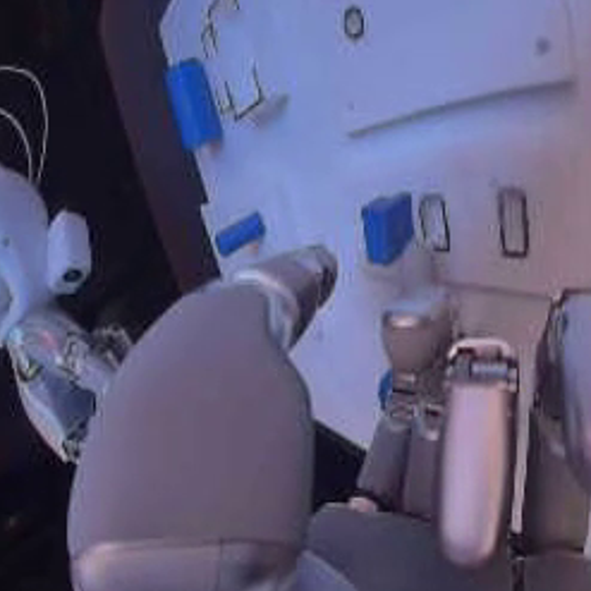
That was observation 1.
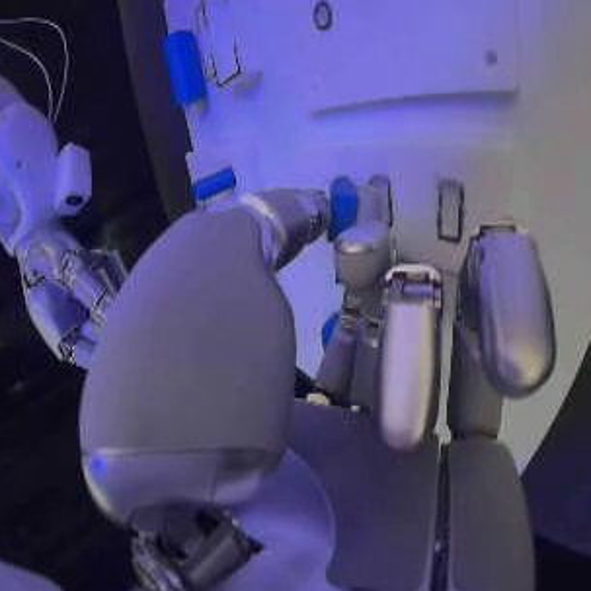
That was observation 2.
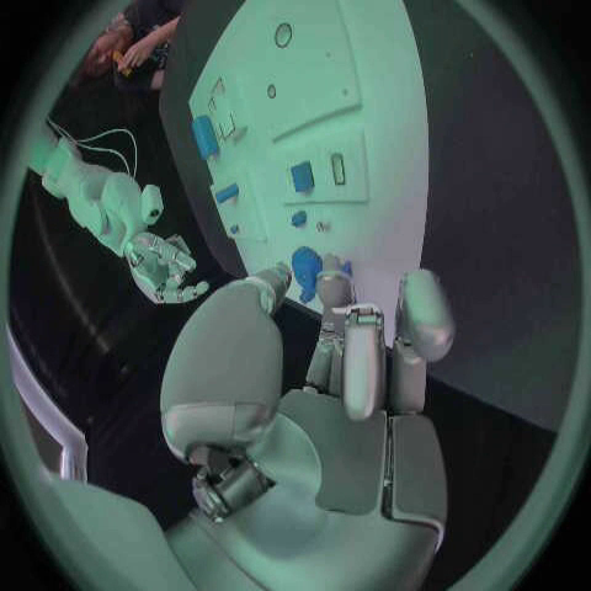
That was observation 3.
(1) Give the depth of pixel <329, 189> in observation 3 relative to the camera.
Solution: 15.8 cm
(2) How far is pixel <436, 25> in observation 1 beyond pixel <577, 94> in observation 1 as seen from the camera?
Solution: 2.6 cm
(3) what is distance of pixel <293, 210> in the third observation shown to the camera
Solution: 20.9 cm
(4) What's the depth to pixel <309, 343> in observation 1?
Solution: 25.4 cm
